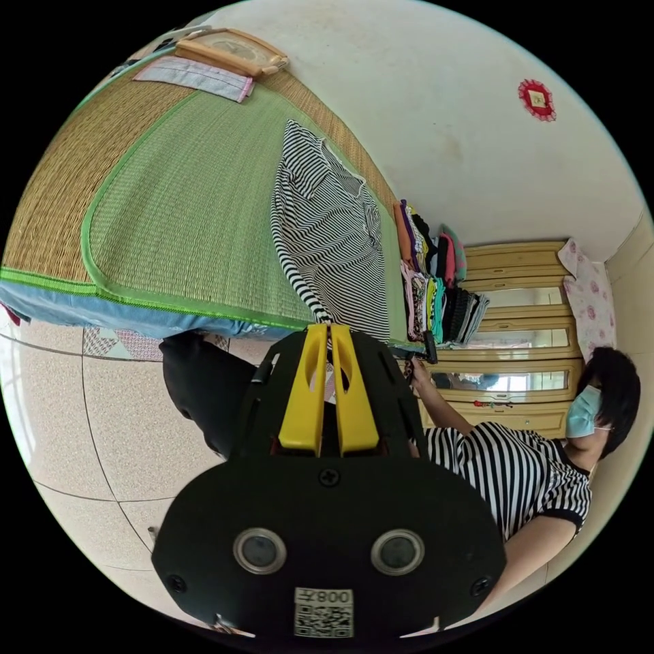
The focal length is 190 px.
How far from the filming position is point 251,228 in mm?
349

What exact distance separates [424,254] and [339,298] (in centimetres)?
87.3

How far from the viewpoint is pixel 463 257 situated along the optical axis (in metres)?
1.364

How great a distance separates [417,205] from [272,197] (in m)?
1.475

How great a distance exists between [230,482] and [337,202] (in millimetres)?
767

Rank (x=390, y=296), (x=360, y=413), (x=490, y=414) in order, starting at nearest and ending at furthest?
1. (x=360, y=413)
2. (x=390, y=296)
3. (x=490, y=414)

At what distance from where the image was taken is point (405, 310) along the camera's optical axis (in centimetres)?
117.0

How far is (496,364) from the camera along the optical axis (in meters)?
1.493

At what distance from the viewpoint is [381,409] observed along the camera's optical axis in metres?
0.072

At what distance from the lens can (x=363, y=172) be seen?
0.816 m

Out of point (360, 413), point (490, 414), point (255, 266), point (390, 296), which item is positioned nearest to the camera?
point (360, 413)

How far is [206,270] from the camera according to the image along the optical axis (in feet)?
0.912

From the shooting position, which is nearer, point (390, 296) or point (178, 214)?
point (178, 214)

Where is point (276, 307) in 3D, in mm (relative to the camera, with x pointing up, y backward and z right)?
(51, -392, -109)

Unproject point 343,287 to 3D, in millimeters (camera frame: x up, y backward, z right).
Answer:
(141, -604, 48)

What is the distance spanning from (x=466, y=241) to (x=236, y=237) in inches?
90.66

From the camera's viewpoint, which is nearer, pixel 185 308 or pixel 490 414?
pixel 185 308

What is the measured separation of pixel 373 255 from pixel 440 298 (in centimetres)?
63.7

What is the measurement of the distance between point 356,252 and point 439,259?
120.6 cm

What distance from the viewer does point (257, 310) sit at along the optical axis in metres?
0.356

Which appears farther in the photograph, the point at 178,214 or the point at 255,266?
the point at 255,266

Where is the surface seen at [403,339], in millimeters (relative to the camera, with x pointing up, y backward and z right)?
(-46, -1086, 444)

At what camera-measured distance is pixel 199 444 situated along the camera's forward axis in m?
0.710
